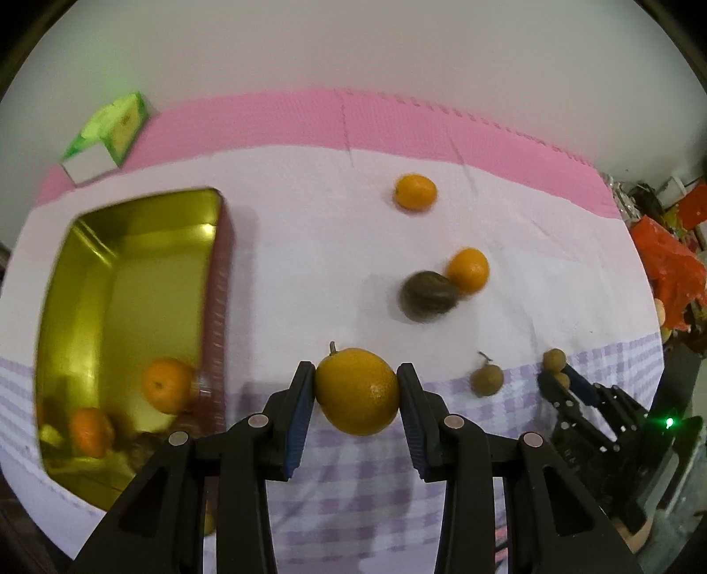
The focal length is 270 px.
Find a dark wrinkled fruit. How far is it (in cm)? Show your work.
Location: (428, 293)
Opposite edges: (419, 271), (436, 315)
Size in the image = sqrt((436 - 419)**2 + (315 - 271)**2) = 47 px
Physical size ~ 3.5 cm
Distance from the camera = focal length * physical size / size in the image = 270 * 3.5 / 47 = 20.1 cm
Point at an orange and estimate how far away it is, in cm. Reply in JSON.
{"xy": [467, 270], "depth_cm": 20.1}
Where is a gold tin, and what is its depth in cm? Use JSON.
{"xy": [138, 285], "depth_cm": 18.1}
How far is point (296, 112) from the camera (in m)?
0.289
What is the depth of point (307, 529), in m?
0.139
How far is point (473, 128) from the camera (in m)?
0.338
